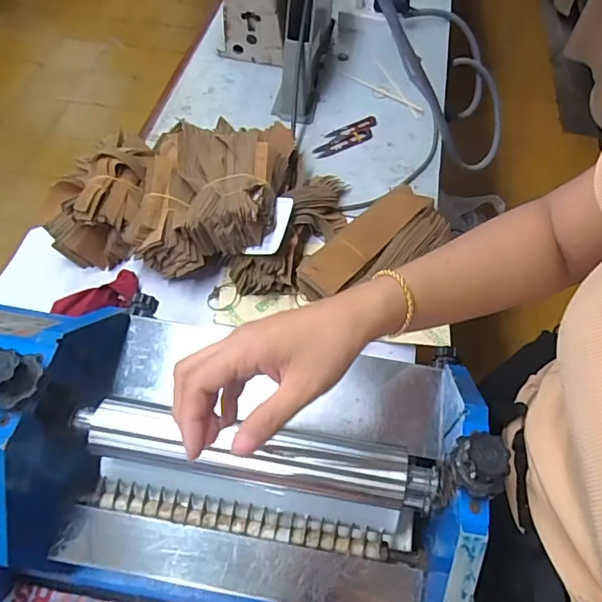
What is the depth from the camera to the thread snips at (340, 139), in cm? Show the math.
Edges: (313, 151), (376, 125)
Physical size across the view ≈ 12.0 cm
Apparent size = √((376 - 313)² + (151 - 125)²) = 68 px
Focal length ≈ 510 px
Distance = focal length × physical size / apparent size = 510 × 12.0 / 68 = 90.0 cm
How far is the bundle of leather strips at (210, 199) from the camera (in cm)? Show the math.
Edges: (142, 185), (287, 185)
Physical size across the view ≈ 20.5 cm
Apparent size = 287 - 142 = 145 px
Distance = focal length × physical size / apparent size = 510 × 20.5 / 145 = 72.1 cm
